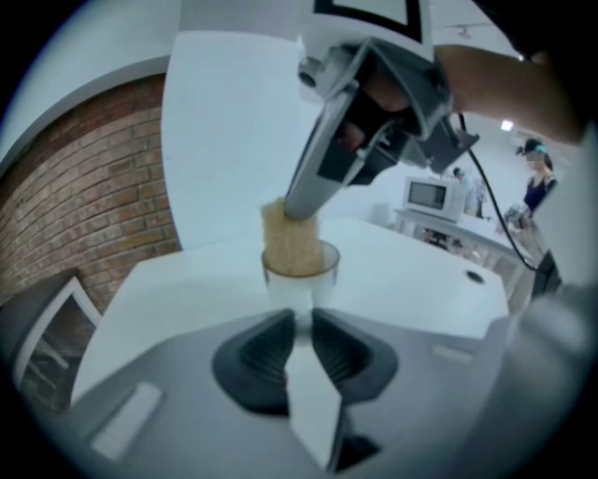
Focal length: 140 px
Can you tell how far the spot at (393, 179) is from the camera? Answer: around 106.3cm
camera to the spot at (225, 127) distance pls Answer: around 30.9cm
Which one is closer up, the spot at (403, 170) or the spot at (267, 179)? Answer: the spot at (267, 179)
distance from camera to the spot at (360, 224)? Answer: around 54.6cm
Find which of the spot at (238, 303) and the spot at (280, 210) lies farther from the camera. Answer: the spot at (238, 303)
